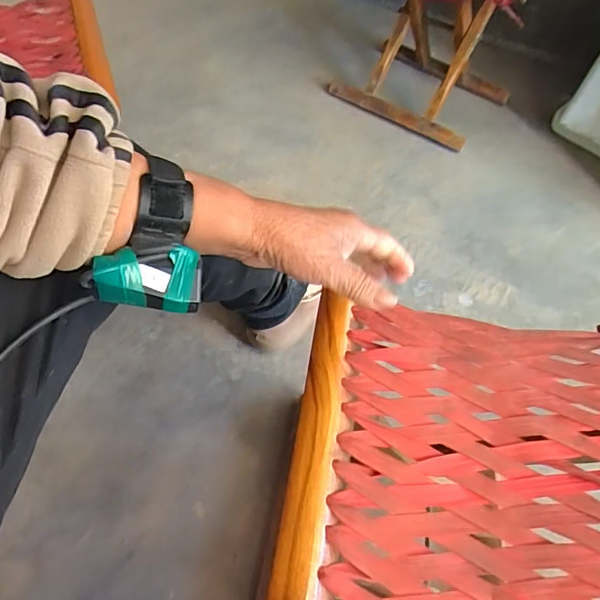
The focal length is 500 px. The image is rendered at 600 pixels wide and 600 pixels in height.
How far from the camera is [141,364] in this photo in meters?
0.671

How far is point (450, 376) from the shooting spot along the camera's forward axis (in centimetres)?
38.4

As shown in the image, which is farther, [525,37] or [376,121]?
[525,37]

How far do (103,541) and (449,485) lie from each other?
40.3cm

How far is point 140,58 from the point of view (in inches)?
38.64

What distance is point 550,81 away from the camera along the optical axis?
3.515ft

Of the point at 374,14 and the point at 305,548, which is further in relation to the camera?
the point at 374,14

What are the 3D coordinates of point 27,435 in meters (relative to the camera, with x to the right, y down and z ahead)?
(-0.182, 0.090, 0.329)

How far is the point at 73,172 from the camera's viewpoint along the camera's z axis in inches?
10.10

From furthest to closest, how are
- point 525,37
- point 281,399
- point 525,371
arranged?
point 525,37 > point 281,399 > point 525,371

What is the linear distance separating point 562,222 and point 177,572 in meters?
0.792

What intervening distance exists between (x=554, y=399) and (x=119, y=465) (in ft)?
1.542

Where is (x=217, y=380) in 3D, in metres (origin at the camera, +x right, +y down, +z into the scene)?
(-0.111, 0.107, 0.672)

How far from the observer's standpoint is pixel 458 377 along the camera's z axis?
15.13 inches

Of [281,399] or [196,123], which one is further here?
[196,123]

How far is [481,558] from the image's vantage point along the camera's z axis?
1.075 ft

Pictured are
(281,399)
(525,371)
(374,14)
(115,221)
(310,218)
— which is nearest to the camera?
(115,221)

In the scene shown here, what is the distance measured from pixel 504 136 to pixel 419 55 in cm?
23.9

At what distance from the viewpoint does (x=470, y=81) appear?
106.1 cm

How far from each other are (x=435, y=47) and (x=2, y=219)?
1225mm

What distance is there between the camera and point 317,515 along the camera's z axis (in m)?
0.317

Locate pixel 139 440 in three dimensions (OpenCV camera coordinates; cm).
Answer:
(-19.8, 17.1, 61.7)
